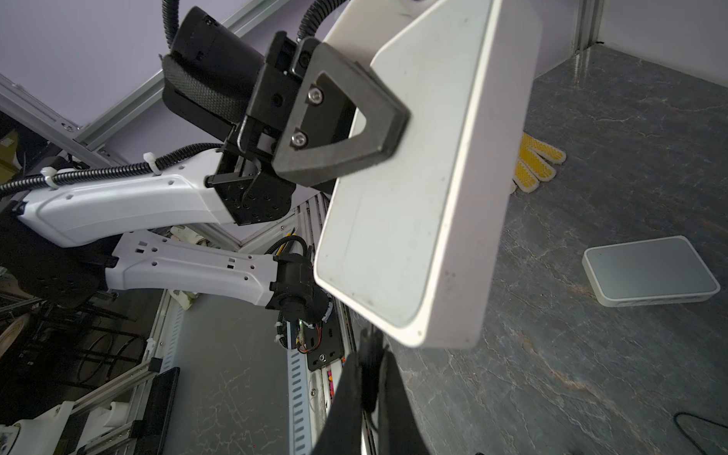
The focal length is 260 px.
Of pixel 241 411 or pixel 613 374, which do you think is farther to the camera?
pixel 241 411

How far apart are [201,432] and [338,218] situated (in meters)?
0.62

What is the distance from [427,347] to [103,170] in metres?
0.33

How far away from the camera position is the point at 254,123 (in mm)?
144

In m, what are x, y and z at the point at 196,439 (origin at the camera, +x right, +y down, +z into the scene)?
(-0.316, 0.374, 0.507)

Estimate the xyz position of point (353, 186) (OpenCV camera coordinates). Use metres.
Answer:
(-0.004, -0.016, 0.105)

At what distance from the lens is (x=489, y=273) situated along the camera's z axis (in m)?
0.07

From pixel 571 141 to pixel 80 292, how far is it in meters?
0.74

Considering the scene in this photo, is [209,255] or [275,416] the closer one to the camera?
[209,255]

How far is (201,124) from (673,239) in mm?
532

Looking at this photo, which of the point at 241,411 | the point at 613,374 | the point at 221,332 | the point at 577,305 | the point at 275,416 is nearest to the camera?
the point at 613,374

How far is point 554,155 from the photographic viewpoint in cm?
46.2

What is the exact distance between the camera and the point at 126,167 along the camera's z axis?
25.1cm

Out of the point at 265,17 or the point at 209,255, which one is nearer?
the point at 209,255

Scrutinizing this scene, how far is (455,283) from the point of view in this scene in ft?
0.21

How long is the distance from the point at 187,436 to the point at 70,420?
0.44 meters

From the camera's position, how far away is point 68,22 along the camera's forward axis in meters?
0.39

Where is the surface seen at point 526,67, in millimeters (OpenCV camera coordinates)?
(47, -44, 74)

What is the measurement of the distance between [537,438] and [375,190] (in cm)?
37.3

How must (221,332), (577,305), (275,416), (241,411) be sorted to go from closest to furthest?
(577,305) → (275,416) → (241,411) → (221,332)

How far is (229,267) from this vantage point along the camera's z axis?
37.7 cm

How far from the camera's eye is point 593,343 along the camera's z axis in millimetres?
319

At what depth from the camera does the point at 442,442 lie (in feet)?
1.11
